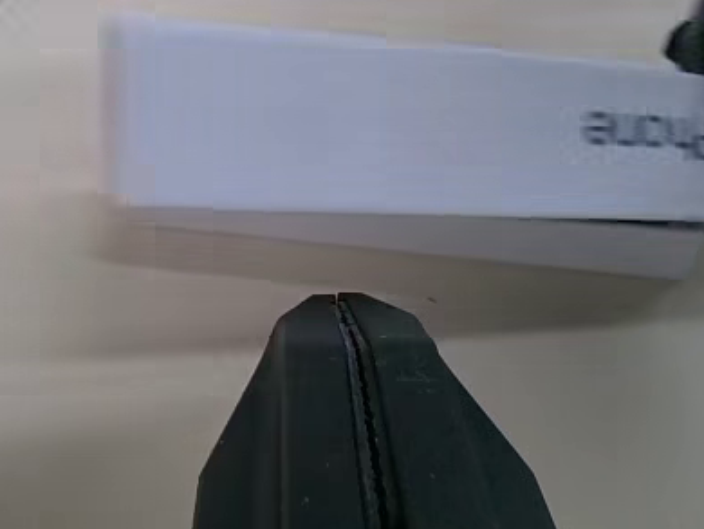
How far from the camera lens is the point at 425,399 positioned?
0.070 metres

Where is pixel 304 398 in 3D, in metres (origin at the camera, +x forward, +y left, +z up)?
(0.068, 0.005, -0.013)

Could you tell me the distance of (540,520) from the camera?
2.47 inches

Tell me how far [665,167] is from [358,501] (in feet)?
0.391

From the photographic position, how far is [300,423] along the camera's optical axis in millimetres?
66

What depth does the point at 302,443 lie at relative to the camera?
0.064 m

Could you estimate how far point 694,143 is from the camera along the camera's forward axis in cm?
15.4

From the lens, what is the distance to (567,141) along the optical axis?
147 mm

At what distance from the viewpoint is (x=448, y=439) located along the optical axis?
0.066 metres

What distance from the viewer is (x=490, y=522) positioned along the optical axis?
0.199 ft

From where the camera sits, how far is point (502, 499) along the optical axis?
63 millimetres

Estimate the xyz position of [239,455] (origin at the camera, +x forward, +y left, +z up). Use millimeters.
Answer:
(67, 11, -18)

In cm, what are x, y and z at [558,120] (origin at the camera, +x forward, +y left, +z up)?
(14.7, -4.1, 2.9)
